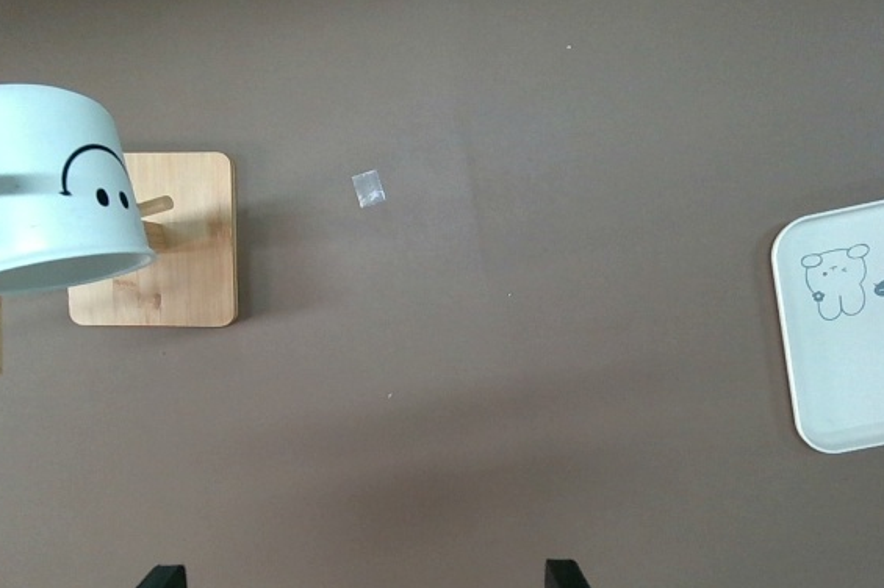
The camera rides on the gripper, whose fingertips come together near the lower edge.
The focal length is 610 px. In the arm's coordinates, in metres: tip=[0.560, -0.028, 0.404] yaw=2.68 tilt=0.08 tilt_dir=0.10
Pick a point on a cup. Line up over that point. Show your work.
Cup: pixel (36, 185)
Spot straight below the gripper: (426, 357)
Offset right in the image ≈ -0.173 m
Offset up in the image ≈ 0.126 m
Image right, in the arm's axes = (cos(yaw), sin(yaw)) = (cos(2.68), sin(2.68)) = (-0.895, 0.445)
Image up, in the arm's axes = (-sin(yaw), cos(yaw)) = (-0.445, -0.895)
Move = offset right × image right + offset up × image up = -0.173 × (-0.895, 0.445) + 0.126 × (-0.445, -0.895) = (0.099, -0.190) m
Target = tip + move = (0.560, -0.028) + (0.099, -0.190) = (0.659, -0.218) m
Distance to move = √(0.099² + (-0.190)²) = 0.214 m
Lined up before the move (within 0.02 m)? 0.214 ≥ 0.02, so no
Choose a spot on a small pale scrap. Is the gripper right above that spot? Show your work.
Small pale scrap: pixel (368, 190)
Spot straight below the gripper: (426, 357)
Offset right in the image ≈ -0.051 m
Offset up in the image ≈ 0.156 m
Image right, in the arm's axes = (cos(yaw), sin(yaw)) = (cos(2.68), sin(2.68)) = (-0.895, 0.445)
Image up, in the arm's axes = (-sin(yaw), cos(yaw)) = (-0.445, -0.895)
Move = offset right × image right + offset up × image up = -0.051 × (-0.895, 0.445) + 0.156 × (-0.445, -0.895) = (-0.024, -0.162) m
Target = tip + move = (0.560, -0.028) + (-0.024, -0.162) = (0.536, -0.190) m
Distance to move = √((-0.024)² + (-0.162)²) = 0.164 m
Lined up (within 0.02 m)? 0.164 ≥ 0.02, so no
